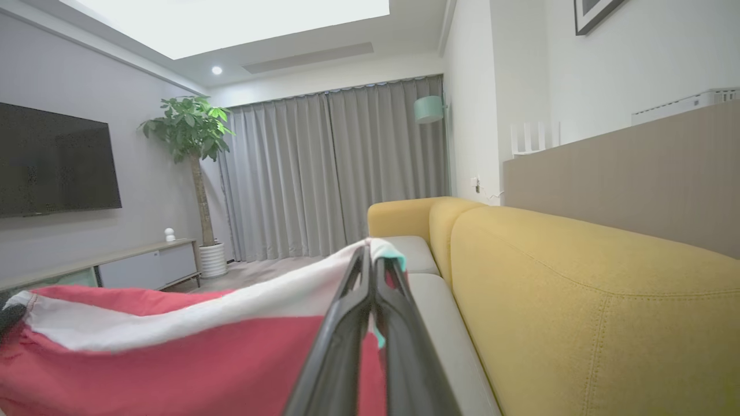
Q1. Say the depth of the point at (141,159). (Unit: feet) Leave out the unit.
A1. 8.7

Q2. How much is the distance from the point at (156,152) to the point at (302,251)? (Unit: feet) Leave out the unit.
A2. 6.2

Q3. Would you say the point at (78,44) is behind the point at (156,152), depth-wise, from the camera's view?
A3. nope

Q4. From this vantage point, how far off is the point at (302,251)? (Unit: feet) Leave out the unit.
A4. 12.4

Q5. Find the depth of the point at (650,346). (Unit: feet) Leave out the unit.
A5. 1.0

